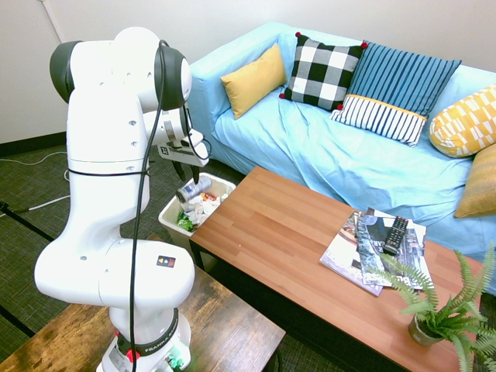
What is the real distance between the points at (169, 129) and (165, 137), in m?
0.027
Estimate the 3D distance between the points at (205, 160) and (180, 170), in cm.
13.8
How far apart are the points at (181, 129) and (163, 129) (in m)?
0.049
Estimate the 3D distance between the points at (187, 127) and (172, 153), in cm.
20.6
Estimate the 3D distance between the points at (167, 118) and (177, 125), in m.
0.035
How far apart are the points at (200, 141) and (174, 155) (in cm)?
12.4
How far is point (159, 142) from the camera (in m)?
0.899
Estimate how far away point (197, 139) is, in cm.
100.3
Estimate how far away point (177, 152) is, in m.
1.062
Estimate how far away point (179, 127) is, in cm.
88.4
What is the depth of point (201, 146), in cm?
102.0
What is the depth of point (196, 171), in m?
1.111
